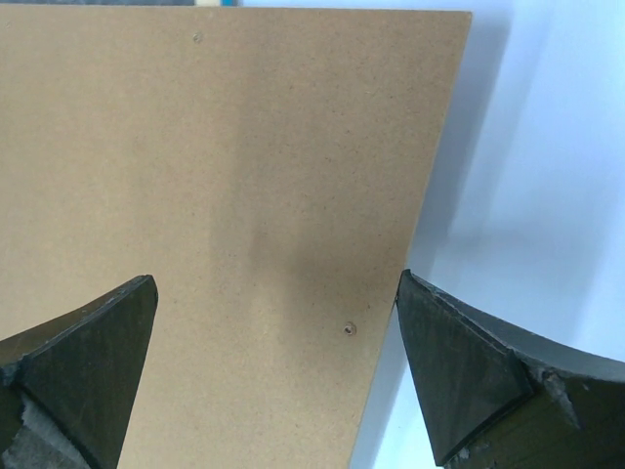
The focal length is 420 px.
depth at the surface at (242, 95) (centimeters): 17.1
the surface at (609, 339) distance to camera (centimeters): 14.9
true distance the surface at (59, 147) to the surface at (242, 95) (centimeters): 14.3
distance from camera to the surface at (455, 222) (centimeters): 16.7
